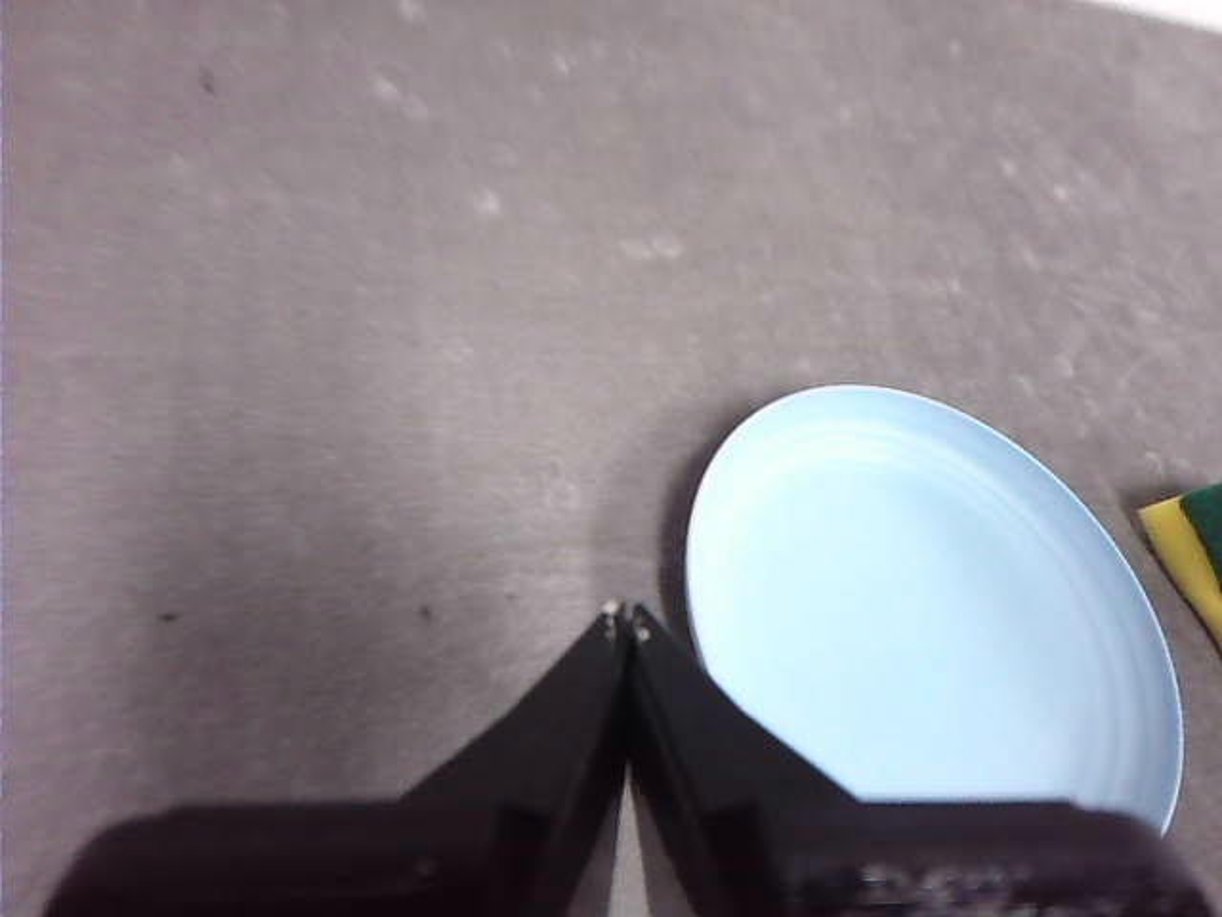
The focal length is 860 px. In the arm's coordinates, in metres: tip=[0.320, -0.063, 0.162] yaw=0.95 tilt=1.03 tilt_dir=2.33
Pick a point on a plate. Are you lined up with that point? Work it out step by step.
Plate: at (917, 595)
Spot straight below the gripper: (471, 859)
Gap right in the image ≈ 0.166 m
Gap up in the image ≈ 0.108 m
Image right, in the arm's axes = (cos(yaw), sin(yaw)) = (cos(0.95), sin(0.95)) = (0.582, 0.813)
Image up, in the arm's axes = (-sin(yaw), cos(yaw)) = (-0.813, 0.582)
Move = gap right × image right + gap up × image up = 0.166 × (0.582, 0.813) + 0.108 × (-0.813, 0.582) = (0.009, 0.198) m
Goal = tip + move = (0.320, -0.063) + (0.009, 0.198) = (0.329, 0.135) m
Distance to move = √(0.009² + 0.198²) = 0.198 m
Lined up (within 0.02 m)? 0.198 ≥ 0.02, so no
